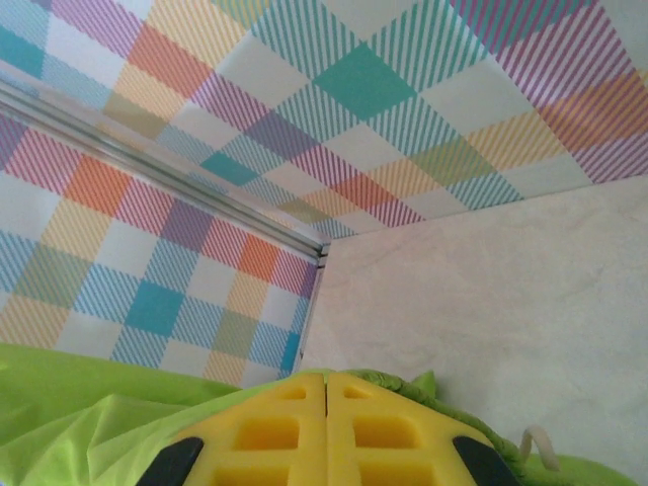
<question>Distance, the surface at 309,298 to the surface at 112,319 (centimeters)? A rough figure will do. Reply in plain English.</question>
<answer>It comes to 44cm.</answer>
<question>Distance, the surface at 505,153 to the surface at 291,55 (centimeters)? A rough figure will do. Reply in plain English.</question>
<answer>It comes to 29cm.</answer>
<question>Distance, the surface at 465,71 to the surface at 391,130 (centimeters)? A rough figure will do. Reply in plain English.</question>
<answer>It comes to 13cm.</answer>
